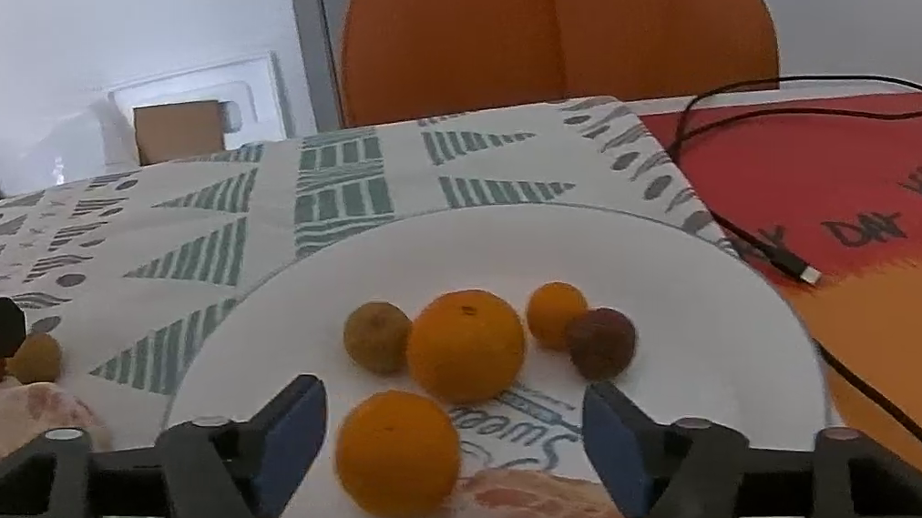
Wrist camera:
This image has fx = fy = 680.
**Would moving the dark red lychee leftward in the camera view bring it horizontally closer to the brown longan?**
Yes

**Explaining to a person looking back at the camera: is the peeled citrus segment on their right or left relative to the brown longan?**
Left

**To move the dark red lychee farther from the middle of the picture, which way would it have to go, right or left?**
Right

**Using a camera frame where z increases straight out from the lens, is the z value of the peeled citrus segment smaller than that of the brown longan?**
Yes

